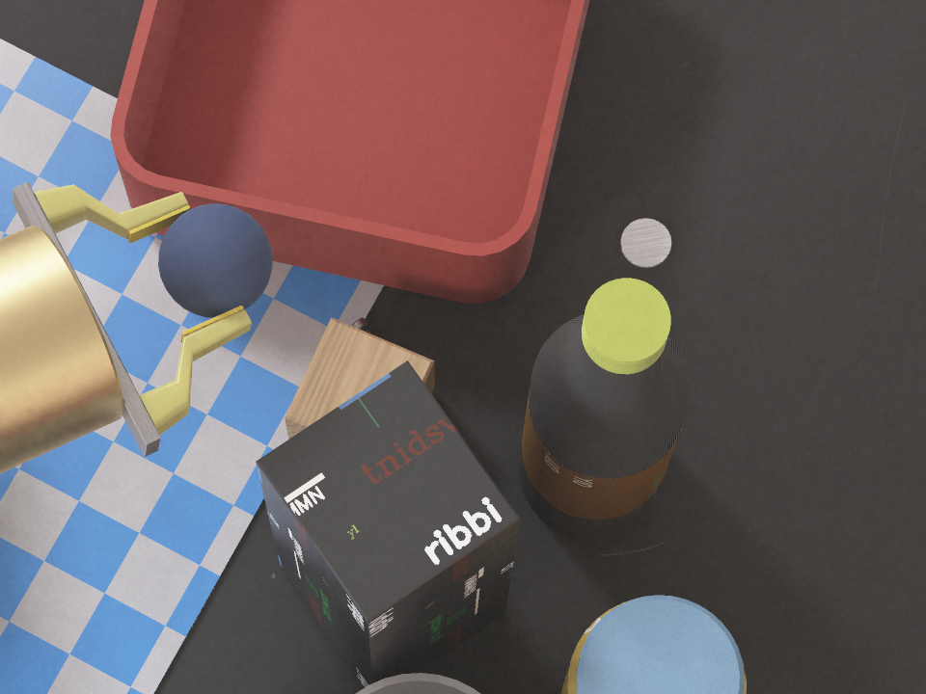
- What does the coin measure across, in cm? No need to be exact. Spell it out.
- two centimetres
- What distance is the box near <391, 528> from the camera at, in cm? No need to be exact. Spell it out.
- one hundred four centimetres
- Any idea how wide the ball is, in cm? No need to be exact. Spell it out.
- four centimetres
